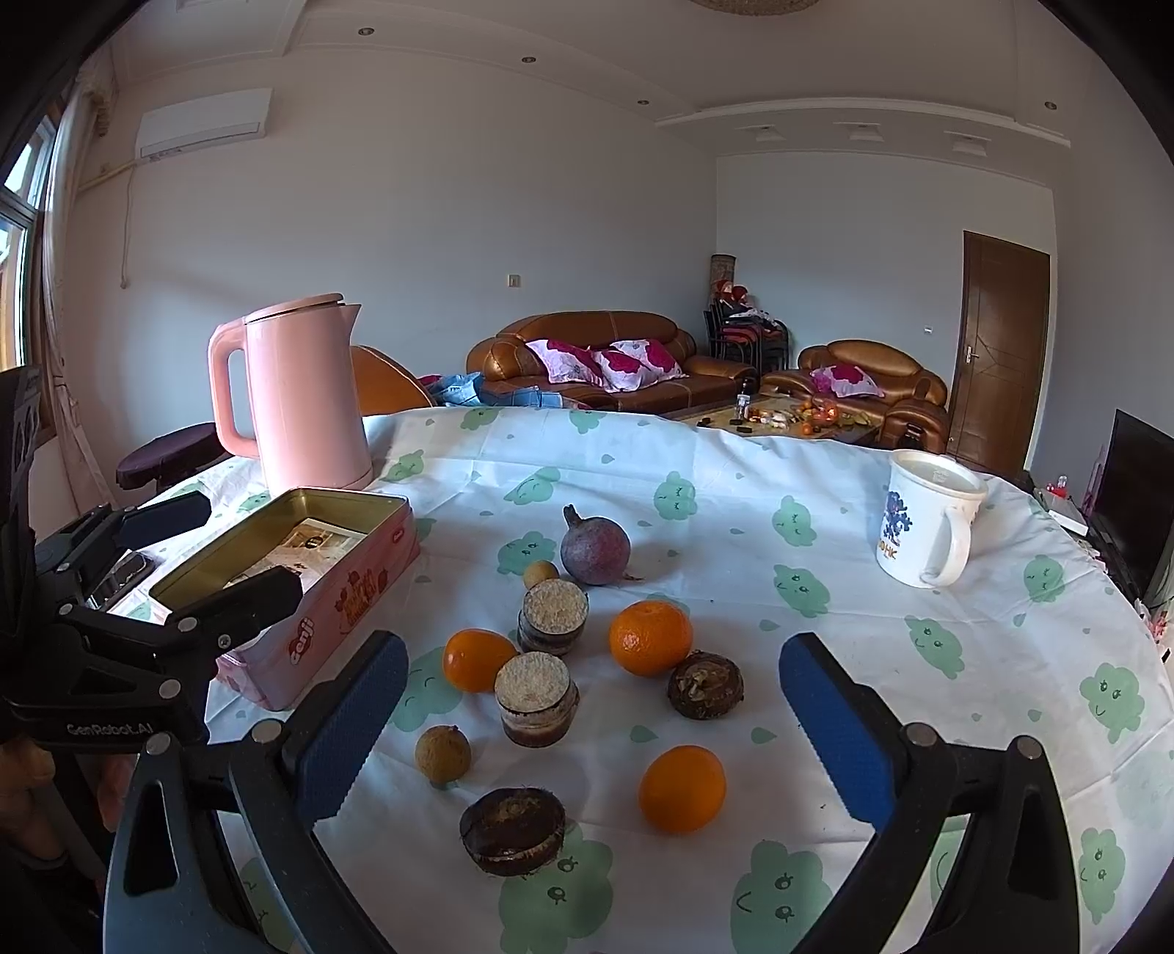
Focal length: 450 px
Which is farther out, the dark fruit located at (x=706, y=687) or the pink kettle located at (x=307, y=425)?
pink kettle
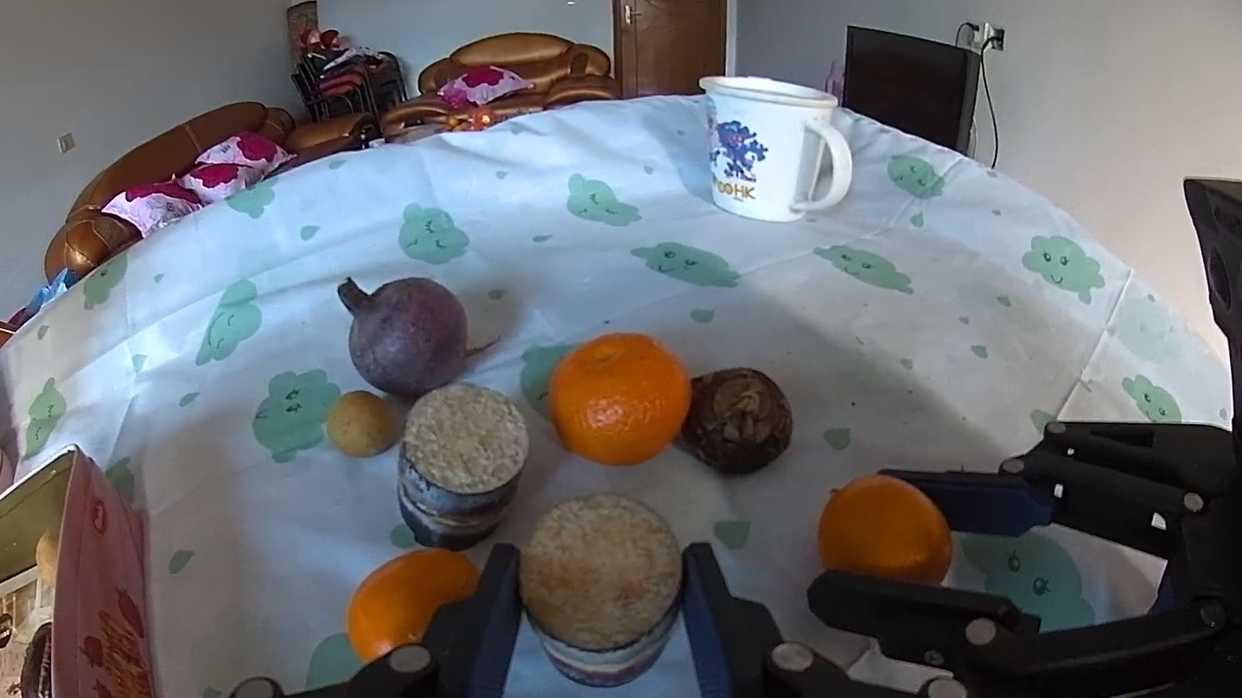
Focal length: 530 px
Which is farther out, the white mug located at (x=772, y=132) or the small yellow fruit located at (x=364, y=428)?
white mug
